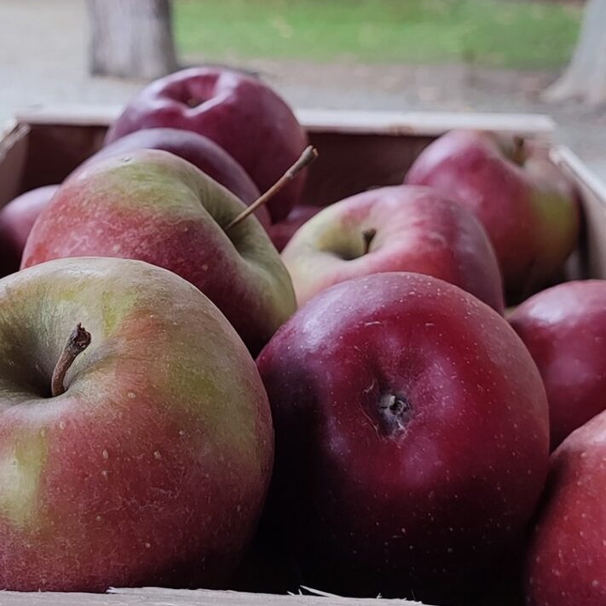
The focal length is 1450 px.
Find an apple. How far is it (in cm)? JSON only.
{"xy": [402, 437], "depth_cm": 33.3}
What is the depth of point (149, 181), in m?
0.355
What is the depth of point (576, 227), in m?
0.429
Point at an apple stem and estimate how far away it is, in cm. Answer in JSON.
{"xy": [276, 186], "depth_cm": 35.9}
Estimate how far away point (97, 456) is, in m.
0.315
